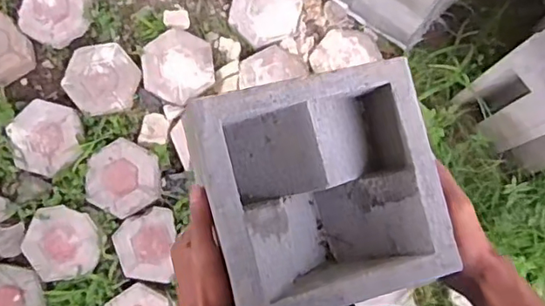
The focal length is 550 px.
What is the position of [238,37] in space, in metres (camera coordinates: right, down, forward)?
(-0.098, -0.332, 1.586)

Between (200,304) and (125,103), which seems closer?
(200,304)

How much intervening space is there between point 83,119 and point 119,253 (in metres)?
0.374

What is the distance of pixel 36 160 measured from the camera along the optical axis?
4.806 feet

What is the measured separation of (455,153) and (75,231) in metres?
1.019

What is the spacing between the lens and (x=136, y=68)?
59.96 inches

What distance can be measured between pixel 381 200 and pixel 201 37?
1.168m

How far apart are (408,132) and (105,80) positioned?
117.2 centimetres

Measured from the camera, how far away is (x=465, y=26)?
1.492 m

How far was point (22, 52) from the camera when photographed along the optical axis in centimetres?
151.0

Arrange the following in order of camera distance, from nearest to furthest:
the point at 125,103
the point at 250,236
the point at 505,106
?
1. the point at 250,236
2. the point at 505,106
3. the point at 125,103

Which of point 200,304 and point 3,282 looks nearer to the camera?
point 200,304

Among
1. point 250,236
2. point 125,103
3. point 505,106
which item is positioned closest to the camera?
point 250,236

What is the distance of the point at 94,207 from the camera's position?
145.5cm

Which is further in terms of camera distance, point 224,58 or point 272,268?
point 224,58

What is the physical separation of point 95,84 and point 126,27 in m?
0.197

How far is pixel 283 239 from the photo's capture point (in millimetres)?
480

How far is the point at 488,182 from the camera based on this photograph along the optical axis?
1398mm

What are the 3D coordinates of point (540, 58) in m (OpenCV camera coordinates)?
(0.581, -0.204, 1.208)

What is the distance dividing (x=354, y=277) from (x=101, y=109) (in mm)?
1183

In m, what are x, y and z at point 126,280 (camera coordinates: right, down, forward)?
(-0.387, 0.336, 1.439)

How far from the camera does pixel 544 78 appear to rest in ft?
3.861

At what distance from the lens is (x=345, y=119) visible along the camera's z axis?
1.695 ft
